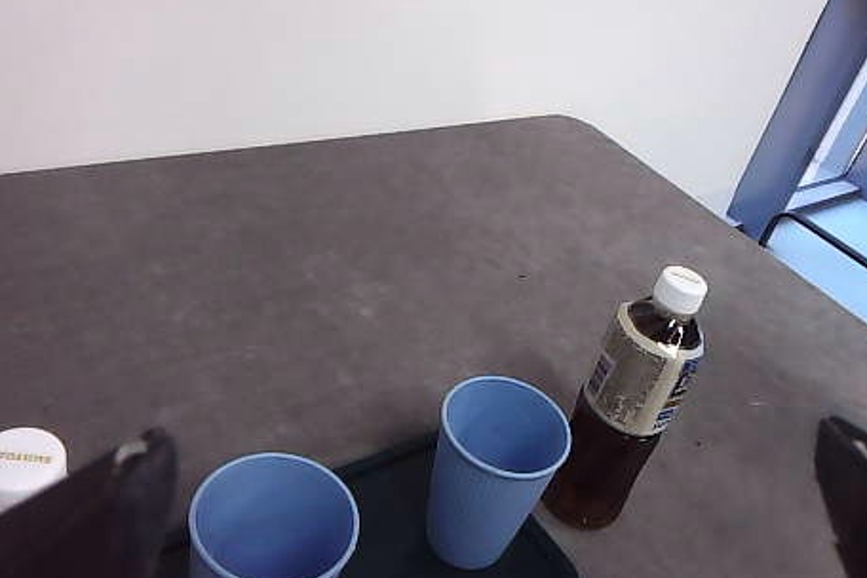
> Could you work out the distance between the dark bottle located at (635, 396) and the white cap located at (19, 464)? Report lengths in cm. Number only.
37.2
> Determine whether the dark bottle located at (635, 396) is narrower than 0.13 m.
Yes.
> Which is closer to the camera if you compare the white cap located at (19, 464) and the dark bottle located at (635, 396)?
white cap
